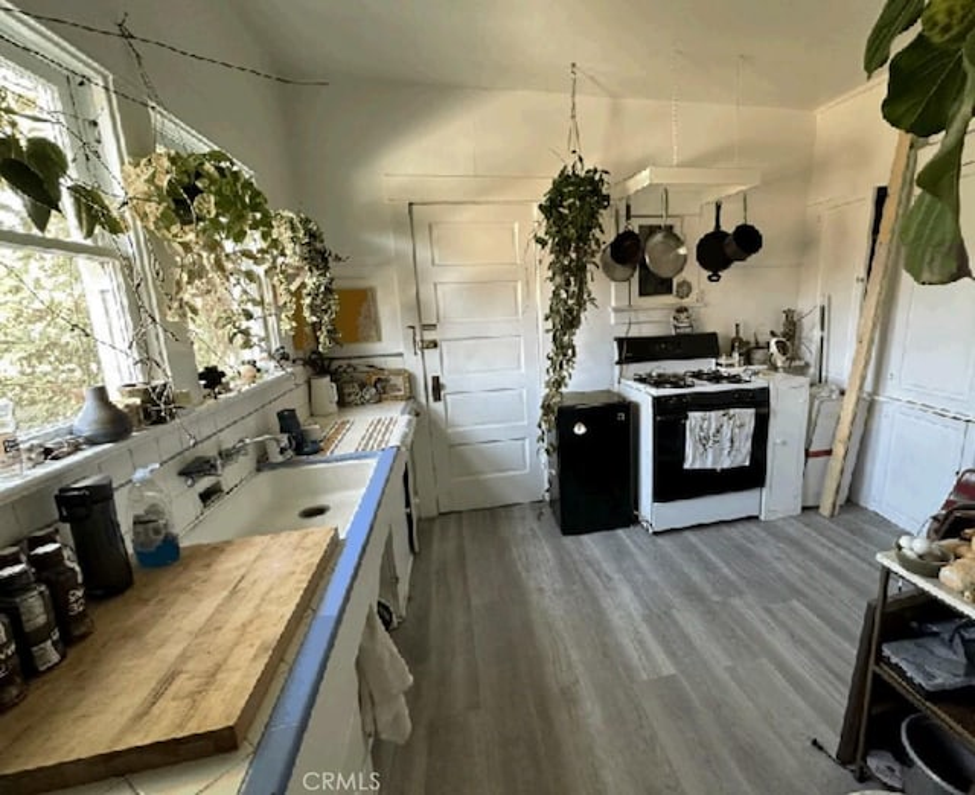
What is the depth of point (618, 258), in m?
3.039
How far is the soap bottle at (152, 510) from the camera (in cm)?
102.8
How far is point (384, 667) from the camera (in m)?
1.295
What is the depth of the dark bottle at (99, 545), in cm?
90.2
